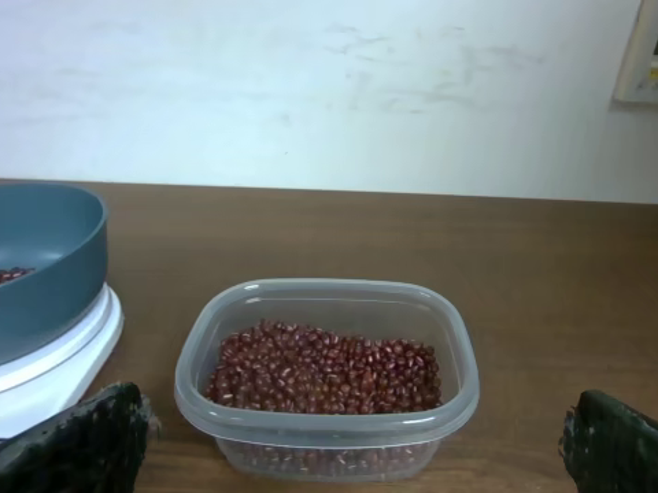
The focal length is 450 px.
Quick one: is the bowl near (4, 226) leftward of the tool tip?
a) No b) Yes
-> b)
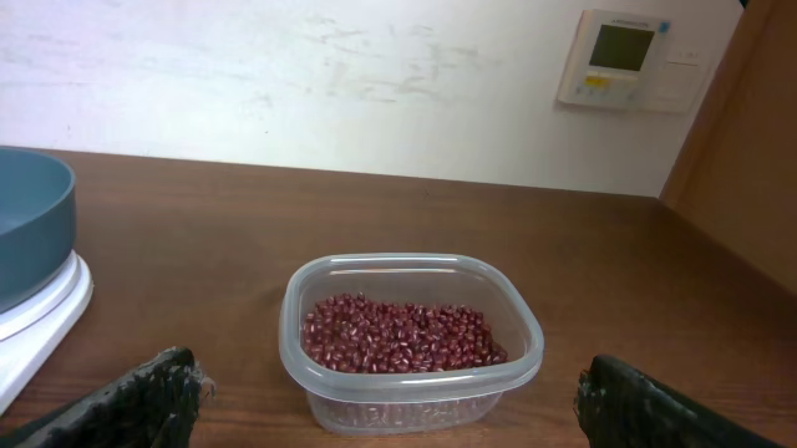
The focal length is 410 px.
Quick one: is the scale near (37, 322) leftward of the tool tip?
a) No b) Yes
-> b)
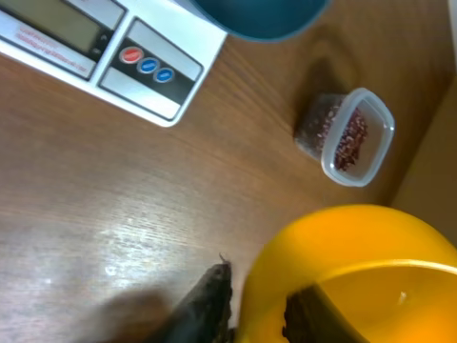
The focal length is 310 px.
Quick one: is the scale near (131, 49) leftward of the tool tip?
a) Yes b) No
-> a)
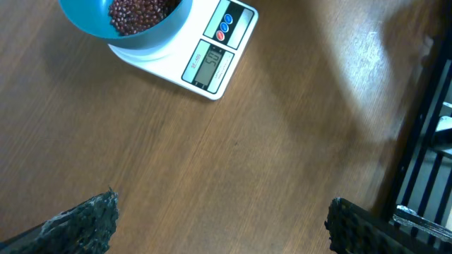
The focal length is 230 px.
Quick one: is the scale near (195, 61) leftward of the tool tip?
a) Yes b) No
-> a)
